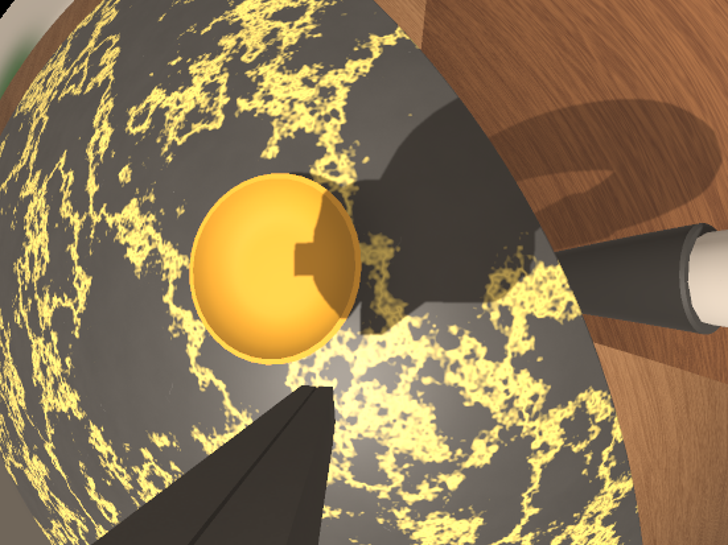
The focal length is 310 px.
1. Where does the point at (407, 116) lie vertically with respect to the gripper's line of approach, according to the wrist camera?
Up 15 centimetres
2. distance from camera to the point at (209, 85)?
Approx. 16 centimetres
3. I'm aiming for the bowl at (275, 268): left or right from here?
Left
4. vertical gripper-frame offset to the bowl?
Up 5 centimetres
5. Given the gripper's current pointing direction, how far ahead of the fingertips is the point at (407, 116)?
Approx. 8 centimetres
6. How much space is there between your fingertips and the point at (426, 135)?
Approx. 16 centimetres
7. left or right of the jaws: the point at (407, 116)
Right
